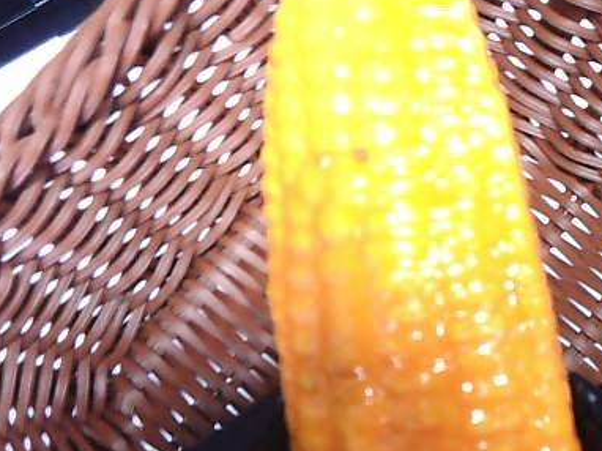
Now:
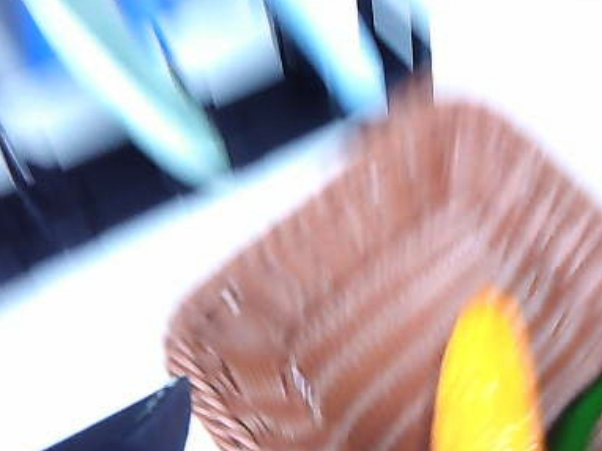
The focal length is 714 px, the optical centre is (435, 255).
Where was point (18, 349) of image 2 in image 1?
out of view
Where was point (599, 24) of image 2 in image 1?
out of view
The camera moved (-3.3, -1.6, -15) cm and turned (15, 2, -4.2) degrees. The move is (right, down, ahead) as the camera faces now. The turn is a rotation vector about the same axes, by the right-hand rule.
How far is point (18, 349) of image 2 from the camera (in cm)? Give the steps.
Same point in image 1: out of view, so can't triangulate
Depth ≈ 53.5 cm
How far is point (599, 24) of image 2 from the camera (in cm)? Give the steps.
Same point in image 1: out of view, so can't triangulate
Depth ≈ 74.6 cm
